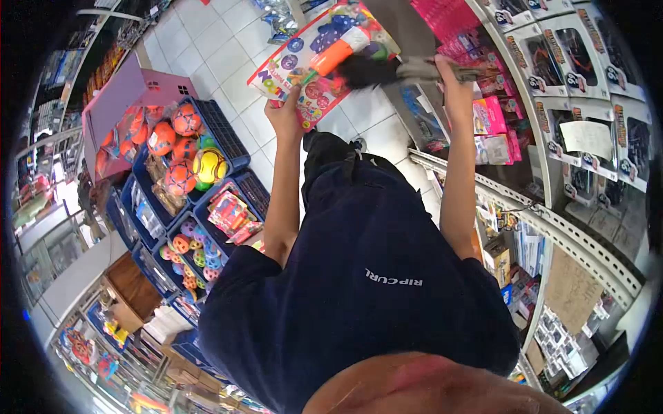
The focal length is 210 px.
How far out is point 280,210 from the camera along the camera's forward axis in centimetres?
40.3

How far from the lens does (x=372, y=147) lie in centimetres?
131.7

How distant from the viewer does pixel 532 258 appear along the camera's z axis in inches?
26.78

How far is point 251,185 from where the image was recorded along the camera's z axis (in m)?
1.28

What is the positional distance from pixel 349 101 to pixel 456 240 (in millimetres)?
1164

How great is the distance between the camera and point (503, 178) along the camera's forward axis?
703mm

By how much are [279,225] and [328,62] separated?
333 millimetres

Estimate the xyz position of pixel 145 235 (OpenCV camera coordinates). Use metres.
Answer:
(-1.697, 0.239, 1.269)

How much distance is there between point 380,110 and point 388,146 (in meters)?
0.25

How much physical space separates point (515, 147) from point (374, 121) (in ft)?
3.03

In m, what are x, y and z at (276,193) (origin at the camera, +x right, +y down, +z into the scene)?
(-0.121, -0.029, 0.404)

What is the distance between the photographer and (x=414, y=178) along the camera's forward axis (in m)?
1.35

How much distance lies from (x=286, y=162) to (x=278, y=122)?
8.2 centimetres

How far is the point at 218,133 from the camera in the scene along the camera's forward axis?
1.07 meters

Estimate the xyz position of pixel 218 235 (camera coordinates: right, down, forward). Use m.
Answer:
(-0.835, 0.192, 1.303)

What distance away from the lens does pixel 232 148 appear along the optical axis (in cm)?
116.3

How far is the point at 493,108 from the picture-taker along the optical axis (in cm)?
42.8
